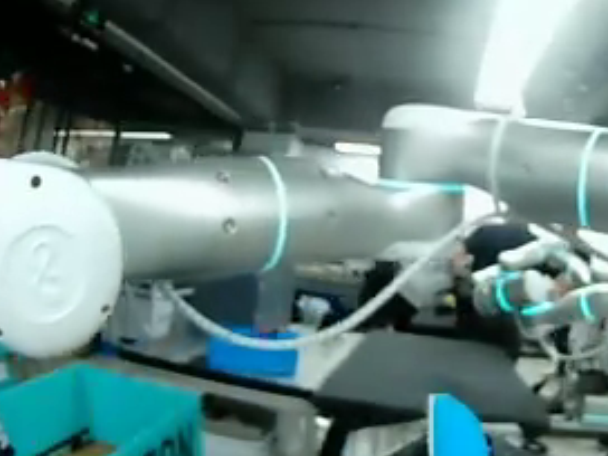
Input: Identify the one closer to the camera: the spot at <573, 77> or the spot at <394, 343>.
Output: It looks like the spot at <394, 343> is nearer.
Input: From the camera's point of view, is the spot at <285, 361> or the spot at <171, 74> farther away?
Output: Looks like the spot at <171, 74>.
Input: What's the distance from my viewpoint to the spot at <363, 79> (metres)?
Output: The spot at <363, 79> sits about 5.9 meters away.
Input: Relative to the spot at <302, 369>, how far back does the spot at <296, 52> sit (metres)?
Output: Approximately 3.9 meters.
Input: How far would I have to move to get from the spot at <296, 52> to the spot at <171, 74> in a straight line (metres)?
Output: Somewhere around 1.6 meters.
